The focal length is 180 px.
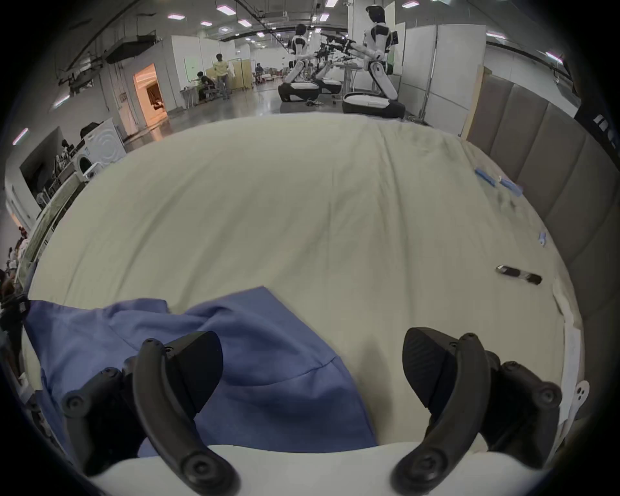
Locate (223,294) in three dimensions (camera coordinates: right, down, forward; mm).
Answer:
(-76, 40, 148)

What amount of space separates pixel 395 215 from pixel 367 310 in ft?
0.407

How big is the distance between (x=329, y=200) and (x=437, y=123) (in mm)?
2869

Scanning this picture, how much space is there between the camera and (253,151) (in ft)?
1.036

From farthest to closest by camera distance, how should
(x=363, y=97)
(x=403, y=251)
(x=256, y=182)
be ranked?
1. (x=363, y=97)
2. (x=256, y=182)
3. (x=403, y=251)

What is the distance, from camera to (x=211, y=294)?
14.7 cm

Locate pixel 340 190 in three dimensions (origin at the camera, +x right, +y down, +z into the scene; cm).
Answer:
(4.0, -7.6, 23.2)

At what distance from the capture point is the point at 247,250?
0.175 meters

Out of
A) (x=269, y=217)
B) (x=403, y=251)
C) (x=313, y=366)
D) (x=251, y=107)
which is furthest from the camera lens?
(x=251, y=107)

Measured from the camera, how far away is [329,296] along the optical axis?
0.482ft

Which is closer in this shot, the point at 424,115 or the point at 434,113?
the point at 434,113

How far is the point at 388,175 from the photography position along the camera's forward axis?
0.260 meters

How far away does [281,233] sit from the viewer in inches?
7.41

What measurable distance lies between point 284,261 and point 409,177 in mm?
245

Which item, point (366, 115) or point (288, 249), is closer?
point (288, 249)

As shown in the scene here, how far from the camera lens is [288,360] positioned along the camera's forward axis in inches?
4.58

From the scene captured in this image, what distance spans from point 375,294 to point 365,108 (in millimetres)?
2121

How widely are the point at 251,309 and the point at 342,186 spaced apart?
190mm

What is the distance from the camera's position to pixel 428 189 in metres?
0.243

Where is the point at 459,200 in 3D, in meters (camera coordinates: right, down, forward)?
(0.247, -0.080, 0.232)

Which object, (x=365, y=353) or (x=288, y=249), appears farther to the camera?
(x=288, y=249)

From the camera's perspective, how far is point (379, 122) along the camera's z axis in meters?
0.467

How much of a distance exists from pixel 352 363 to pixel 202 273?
0.155 meters
